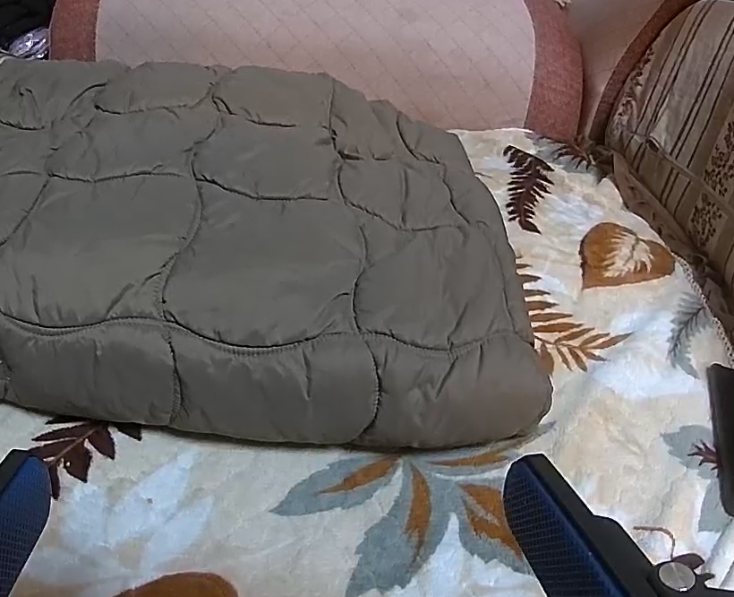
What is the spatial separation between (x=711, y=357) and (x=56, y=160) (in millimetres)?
552

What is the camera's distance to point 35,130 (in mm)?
334

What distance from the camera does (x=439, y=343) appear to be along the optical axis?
0.947 ft

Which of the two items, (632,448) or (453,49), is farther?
(453,49)

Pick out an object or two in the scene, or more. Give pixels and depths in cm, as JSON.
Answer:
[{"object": "grey quilted jacket", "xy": [162, 261], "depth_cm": 26.6}]

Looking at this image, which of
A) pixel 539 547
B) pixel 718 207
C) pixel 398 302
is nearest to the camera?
pixel 539 547

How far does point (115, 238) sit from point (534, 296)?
341mm

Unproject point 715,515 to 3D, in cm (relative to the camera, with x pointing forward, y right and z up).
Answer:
(29.9, 24.4, -14.3)

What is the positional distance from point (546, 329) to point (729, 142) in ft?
1.200

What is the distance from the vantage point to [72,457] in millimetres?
258

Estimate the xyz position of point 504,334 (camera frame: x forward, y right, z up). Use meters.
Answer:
(0.303, 0.078, -0.020)

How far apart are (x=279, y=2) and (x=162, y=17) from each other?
0.536ft

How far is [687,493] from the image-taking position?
309 millimetres

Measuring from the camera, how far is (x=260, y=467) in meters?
0.287

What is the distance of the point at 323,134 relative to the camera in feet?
1.250

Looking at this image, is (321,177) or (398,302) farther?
(321,177)

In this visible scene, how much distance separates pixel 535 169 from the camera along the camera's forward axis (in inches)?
25.78

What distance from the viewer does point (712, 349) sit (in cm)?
44.6
